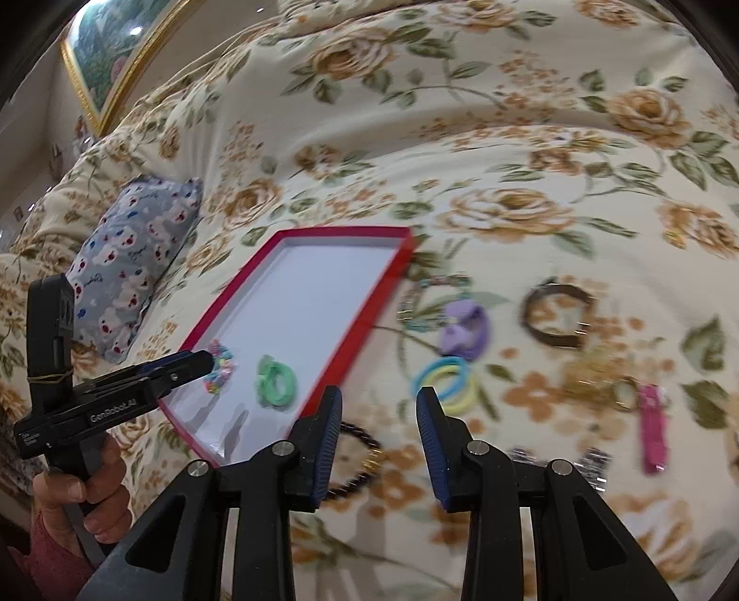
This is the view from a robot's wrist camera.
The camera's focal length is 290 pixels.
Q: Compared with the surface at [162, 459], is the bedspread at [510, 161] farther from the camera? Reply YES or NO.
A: YES
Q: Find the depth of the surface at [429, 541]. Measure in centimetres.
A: 11.0cm
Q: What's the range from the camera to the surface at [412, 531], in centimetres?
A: 11.7cm
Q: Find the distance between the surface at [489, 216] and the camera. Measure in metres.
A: 0.292m
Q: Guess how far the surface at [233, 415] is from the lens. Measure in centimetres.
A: 23.5cm
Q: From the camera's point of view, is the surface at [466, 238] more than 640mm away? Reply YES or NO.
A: NO
